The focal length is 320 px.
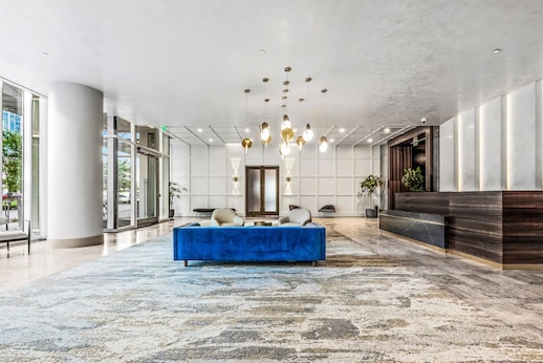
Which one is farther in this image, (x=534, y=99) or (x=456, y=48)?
(x=534, y=99)

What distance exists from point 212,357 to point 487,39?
18.6 feet

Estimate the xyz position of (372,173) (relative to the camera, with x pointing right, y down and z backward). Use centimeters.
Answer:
(488, -36, -1544)

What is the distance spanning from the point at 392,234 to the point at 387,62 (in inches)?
201

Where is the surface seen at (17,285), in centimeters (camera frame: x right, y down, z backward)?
(-324, 133, -393)

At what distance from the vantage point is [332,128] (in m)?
11.4

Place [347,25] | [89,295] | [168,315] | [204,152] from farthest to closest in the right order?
[204,152]
[347,25]
[89,295]
[168,315]

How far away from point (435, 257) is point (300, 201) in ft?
31.7

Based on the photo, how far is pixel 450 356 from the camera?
2250 millimetres

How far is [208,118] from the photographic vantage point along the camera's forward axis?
9.85 metres

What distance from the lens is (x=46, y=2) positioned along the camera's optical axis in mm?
3936

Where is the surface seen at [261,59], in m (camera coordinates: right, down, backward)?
(-0.18, -2.09, -5.56)

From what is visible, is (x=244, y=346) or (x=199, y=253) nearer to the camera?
(x=244, y=346)

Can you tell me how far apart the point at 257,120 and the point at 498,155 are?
654 centimetres

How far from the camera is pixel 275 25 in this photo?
4.51 meters

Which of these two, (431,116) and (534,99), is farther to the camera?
(431,116)

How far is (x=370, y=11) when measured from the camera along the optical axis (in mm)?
4186

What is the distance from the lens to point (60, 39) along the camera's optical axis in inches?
191

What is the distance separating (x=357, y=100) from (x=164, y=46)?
15.7 ft

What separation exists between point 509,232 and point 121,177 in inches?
405

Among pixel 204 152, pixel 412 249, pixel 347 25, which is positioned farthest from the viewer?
pixel 204 152

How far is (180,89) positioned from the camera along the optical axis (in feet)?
23.8

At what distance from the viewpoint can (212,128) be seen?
1143 centimetres
